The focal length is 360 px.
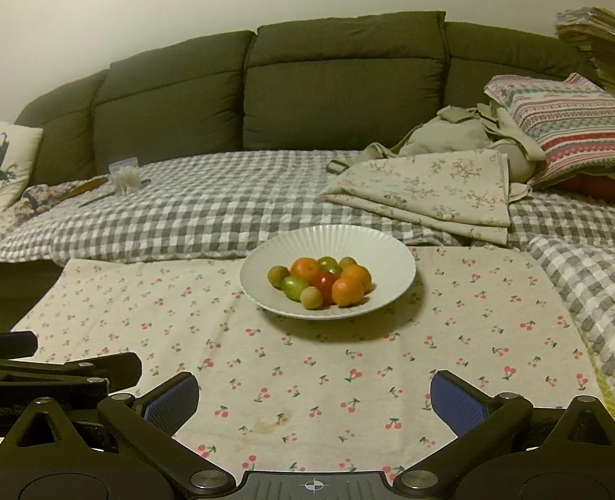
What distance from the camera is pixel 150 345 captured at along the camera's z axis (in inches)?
15.15

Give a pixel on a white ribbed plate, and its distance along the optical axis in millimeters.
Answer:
(392, 264), 440 millimeters

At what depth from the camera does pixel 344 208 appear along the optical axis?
553mm

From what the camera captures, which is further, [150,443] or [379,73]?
[379,73]

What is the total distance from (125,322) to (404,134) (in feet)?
2.57

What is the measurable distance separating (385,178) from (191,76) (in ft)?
2.50

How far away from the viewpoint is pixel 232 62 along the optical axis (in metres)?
1.00

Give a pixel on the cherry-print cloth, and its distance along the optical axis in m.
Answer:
(363, 365), 0.332 m

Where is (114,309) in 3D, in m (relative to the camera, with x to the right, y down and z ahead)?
(-0.280, 0.080, 0.460)

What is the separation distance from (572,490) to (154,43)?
4.993 ft

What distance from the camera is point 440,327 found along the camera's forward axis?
1.203ft

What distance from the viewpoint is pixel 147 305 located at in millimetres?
458

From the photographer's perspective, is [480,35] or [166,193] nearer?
[166,193]

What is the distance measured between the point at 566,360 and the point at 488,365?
83 mm

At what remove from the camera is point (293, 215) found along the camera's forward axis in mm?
556

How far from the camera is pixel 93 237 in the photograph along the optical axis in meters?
0.59

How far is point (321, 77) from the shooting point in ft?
3.05

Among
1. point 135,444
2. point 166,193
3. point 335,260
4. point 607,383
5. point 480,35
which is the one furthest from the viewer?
point 480,35

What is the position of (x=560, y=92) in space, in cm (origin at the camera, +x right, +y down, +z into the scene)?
(52.8, -35.3, 56.8)
